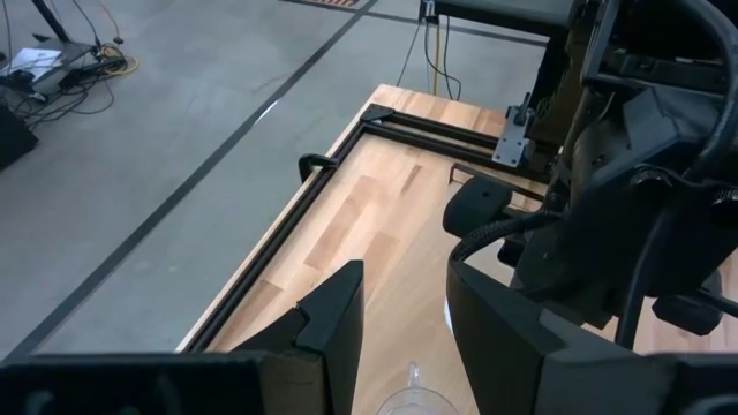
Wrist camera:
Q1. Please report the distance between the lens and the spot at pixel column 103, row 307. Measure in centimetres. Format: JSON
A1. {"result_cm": 150.8}

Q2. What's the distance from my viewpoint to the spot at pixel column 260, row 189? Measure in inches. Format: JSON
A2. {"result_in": 74.8}

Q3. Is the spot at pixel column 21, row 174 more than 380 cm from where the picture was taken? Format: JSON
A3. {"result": false}

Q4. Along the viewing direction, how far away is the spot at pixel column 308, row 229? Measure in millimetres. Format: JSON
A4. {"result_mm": 701}

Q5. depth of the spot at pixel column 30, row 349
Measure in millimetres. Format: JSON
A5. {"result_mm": 1405}

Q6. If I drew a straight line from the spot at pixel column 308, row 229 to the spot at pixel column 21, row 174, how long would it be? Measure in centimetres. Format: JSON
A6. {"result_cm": 224.0}

